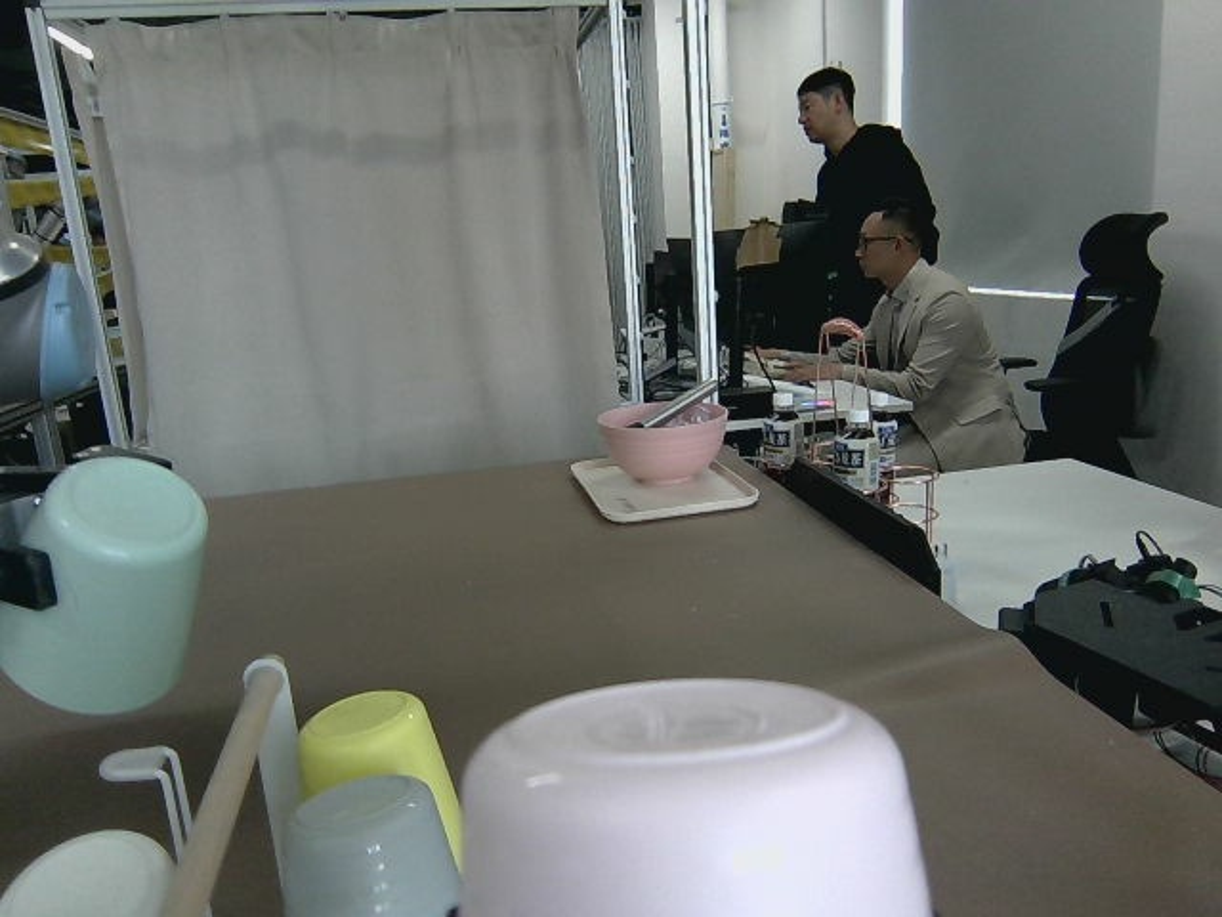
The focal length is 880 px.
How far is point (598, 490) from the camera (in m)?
1.296
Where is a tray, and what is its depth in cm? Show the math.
Position in the image: (621, 497)
Endpoints: (585, 490), (757, 490)
Size in pixels = 757 − 585 = 172 px
True size ≈ 24.9 cm
Distance from the camera = focal length × true size / size in pixels = 880 × 24.9 / 172 = 127.4 cm
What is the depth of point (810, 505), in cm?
117.3
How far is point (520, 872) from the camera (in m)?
0.096
